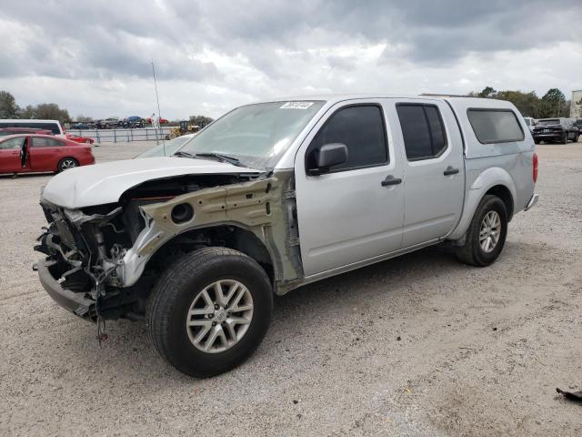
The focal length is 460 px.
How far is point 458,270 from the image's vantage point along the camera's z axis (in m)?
5.11

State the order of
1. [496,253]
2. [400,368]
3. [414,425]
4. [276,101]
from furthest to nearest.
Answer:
[496,253], [276,101], [400,368], [414,425]

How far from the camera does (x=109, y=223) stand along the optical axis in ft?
9.55

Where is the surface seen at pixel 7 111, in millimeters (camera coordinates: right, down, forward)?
(-36209, -13658, 59219)

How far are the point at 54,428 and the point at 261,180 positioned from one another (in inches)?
75.9

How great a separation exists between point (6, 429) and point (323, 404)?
1805 millimetres

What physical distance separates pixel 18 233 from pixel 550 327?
6944 millimetres

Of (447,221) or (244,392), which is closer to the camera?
(244,392)

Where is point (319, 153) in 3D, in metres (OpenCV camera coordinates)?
(0.21, -0.47, 3.38)

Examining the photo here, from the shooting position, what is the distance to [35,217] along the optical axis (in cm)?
812

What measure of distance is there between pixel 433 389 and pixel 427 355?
425 millimetres

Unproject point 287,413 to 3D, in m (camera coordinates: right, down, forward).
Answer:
(-0.02, 1.14, 2.71)

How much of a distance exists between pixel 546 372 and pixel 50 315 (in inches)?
155

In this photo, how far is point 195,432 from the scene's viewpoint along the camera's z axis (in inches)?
101

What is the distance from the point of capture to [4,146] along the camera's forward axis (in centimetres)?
1409

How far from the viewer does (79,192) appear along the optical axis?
2.86m

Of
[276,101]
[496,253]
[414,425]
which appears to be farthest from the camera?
[496,253]

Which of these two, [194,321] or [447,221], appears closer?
[194,321]

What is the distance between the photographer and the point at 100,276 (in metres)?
2.79

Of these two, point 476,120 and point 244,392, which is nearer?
point 244,392

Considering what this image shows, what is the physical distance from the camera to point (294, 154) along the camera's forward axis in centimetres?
340

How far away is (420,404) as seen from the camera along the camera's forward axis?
9.05 ft

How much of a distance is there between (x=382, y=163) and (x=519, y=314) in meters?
1.74
